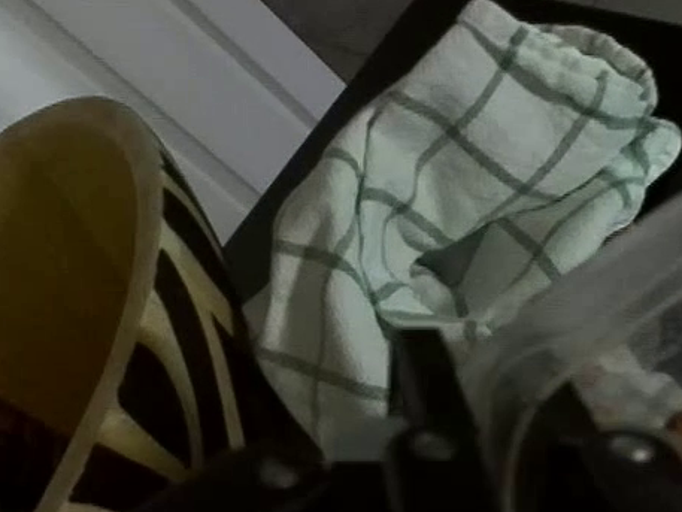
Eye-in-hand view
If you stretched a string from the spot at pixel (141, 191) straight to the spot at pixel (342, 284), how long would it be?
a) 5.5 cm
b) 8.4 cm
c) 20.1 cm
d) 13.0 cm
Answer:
b
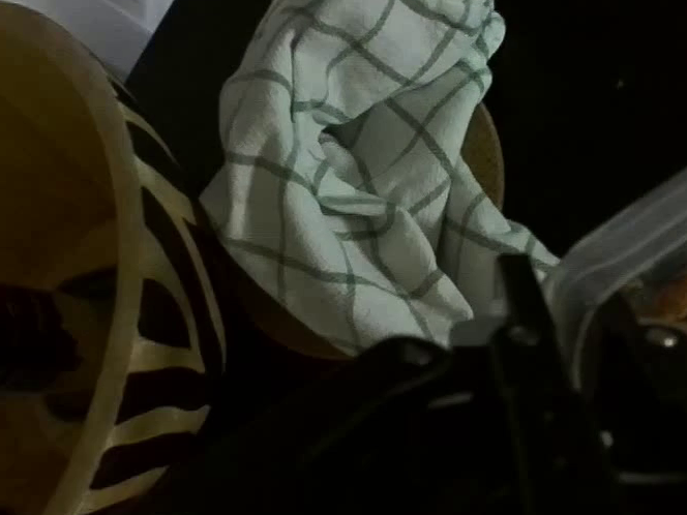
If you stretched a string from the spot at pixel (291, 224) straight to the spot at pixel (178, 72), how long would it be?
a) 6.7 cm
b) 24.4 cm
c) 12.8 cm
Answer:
b
